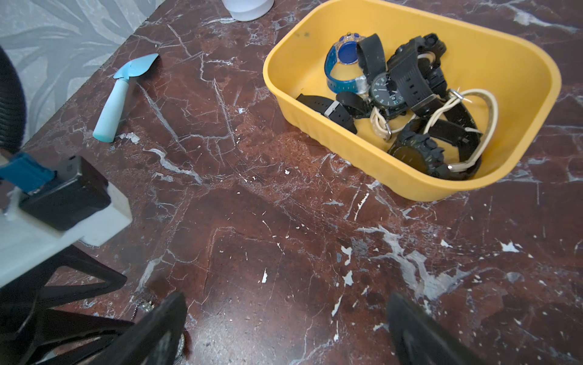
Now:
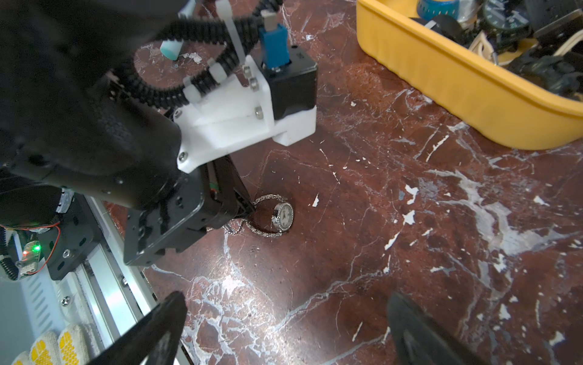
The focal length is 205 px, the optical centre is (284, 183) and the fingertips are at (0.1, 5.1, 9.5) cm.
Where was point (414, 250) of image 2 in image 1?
[357, 311]
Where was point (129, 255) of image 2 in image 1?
out of view
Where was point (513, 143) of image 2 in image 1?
[414, 199]
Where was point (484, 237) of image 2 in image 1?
[410, 286]
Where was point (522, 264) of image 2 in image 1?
[442, 306]
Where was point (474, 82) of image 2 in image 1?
[371, 158]
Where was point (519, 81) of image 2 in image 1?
[399, 164]
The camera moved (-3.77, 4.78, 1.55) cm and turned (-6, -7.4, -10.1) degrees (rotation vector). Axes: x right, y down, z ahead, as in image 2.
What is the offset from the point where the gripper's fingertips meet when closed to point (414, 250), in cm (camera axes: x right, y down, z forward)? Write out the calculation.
Same point in image 1: (357, 311)
Lens distortion: small
Without the rotation = (357, 311) rotated by (6, 7.4, 10.1) degrees = (361, 301)
Parallax in x = 361 − 414 = -53 px
Pixels from centre = 361 − 284 = 77 px
Depth = (focal length × move right − pixels from centre × move ahead) / parallax = (205 × (-3.77) − 77 × 1.55) / (-53) = (-772.85 − 119.35) / (-53) = -892.2 / (-53) = 16.8 cm
Right of the camera ≈ 10.7 cm
Down from the camera ≈ 5.1 cm
From the fingertips = (right, down, depth) − fingertips = (10.7, 5.1, 16.8) − (0.1, 5.1, 9.5) = (10.6, 0.0, 7.3) cm
Would closing now pinch that exact spot? no
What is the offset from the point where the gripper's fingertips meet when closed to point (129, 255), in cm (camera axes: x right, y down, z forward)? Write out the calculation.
Same point in image 1: out of view, so can't triangulate
Estimated depth ≈ 12.2 cm
Right of the camera ≈ -9.2 cm
Down from the camera ≈ 3.9 cm
From the fingertips = (right, down, depth) − fingertips = (-9.2, 3.9, 12.2) − (0.1, 5.1, 9.5) = (-9.3, -1.2, 2.7) cm
Would closing now pinch that exact spot? no
